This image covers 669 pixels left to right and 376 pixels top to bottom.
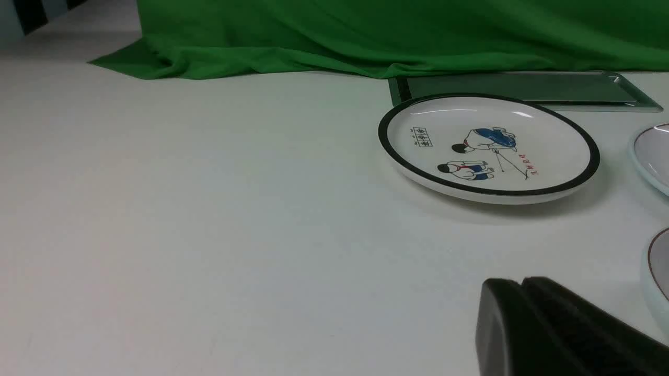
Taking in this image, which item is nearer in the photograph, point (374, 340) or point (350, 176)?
point (374, 340)

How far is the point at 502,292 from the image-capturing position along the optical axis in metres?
0.106

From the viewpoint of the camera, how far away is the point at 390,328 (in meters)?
0.279

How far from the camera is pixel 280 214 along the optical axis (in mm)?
367

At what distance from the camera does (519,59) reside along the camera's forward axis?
1.973 feet

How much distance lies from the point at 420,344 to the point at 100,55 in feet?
1.983

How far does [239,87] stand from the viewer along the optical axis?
56.8 cm

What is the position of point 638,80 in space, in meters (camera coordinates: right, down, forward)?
(0.382, -0.144, 0.598)

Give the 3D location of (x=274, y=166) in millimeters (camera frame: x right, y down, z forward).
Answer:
(-56, -24, 424)

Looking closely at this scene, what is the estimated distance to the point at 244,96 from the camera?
548mm

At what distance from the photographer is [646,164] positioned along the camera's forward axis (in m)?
0.408

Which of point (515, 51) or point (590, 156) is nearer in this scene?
point (590, 156)

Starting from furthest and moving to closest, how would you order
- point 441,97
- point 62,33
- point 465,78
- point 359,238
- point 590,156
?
1. point 62,33
2. point 465,78
3. point 441,97
4. point 590,156
5. point 359,238

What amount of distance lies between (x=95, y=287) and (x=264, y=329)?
117 millimetres

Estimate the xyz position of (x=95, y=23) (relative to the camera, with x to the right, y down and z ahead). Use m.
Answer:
(-0.392, -0.278, 0.773)

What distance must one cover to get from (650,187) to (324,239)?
0.283m

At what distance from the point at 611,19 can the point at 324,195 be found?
1.515 ft

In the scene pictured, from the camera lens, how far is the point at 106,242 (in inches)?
13.40

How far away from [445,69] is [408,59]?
0.048 meters

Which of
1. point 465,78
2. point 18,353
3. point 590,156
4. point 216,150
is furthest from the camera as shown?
point 465,78

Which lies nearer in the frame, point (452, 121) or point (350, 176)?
point (350, 176)

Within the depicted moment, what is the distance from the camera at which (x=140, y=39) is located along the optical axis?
0.656m

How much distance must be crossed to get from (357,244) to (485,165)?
15.2 cm
